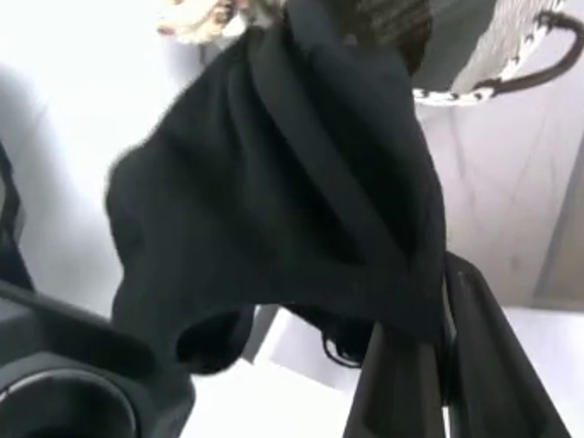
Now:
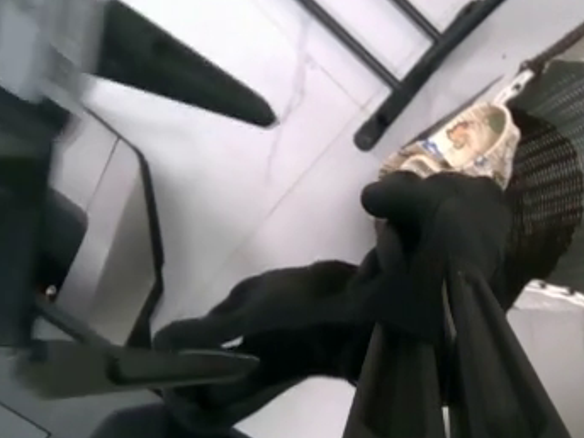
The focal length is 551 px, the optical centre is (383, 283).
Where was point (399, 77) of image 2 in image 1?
out of view
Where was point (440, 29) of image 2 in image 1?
out of view
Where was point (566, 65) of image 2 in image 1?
out of view
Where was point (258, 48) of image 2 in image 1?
out of view
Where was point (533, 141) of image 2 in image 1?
out of view
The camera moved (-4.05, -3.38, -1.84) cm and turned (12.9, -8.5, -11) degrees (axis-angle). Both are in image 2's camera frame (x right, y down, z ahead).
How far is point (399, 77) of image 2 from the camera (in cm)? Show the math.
Match in image 1: out of view, so can't triangulate
Depth: about 104.8 cm
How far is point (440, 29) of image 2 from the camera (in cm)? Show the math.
Match in image 1: out of view, so can't triangulate
Depth: about 108.5 cm
